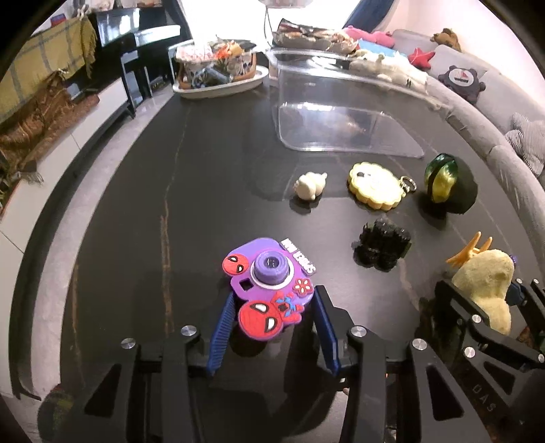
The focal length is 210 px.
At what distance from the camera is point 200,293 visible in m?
0.135

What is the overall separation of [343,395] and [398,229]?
117 mm

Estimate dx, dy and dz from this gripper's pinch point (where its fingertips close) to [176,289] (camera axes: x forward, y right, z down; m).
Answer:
(0.005, -0.068, 0.002)

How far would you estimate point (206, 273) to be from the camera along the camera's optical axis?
0.143m

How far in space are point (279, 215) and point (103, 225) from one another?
0.182 metres

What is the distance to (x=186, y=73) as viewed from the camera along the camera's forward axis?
306 mm

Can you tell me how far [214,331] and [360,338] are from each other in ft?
0.189

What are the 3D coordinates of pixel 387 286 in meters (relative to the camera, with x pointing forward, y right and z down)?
(0.137, 0.085, 0.037)

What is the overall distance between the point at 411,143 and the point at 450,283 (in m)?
0.192

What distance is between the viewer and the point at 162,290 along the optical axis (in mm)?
134

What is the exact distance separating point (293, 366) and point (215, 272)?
0.269 feet

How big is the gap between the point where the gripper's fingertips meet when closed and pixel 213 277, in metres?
0.043

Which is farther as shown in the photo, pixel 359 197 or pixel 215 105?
pixel 215 105

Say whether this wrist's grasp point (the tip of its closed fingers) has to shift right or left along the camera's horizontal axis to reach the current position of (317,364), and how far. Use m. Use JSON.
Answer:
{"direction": "right", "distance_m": 0.028}

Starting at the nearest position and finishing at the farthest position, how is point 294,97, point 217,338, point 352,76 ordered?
1. point 217,338
2. point 352,76
3. point 294,97

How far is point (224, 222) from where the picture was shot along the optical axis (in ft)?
0.546

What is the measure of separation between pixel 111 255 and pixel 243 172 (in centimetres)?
14.9

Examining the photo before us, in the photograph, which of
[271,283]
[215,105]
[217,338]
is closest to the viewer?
[217,338]

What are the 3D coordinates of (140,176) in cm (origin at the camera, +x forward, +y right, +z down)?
(20.1, -15.4, -7.0)

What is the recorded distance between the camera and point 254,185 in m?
0.188

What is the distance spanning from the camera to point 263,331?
0.096m

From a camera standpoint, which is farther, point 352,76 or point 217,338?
point 352,76

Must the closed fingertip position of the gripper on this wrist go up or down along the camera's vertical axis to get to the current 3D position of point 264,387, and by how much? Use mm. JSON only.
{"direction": "down", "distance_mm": 56}

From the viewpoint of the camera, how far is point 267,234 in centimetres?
16.0

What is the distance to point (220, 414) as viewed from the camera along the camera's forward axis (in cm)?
9.2

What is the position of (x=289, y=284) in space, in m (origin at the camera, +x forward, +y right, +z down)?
(0.111, 0.009, 0.025)
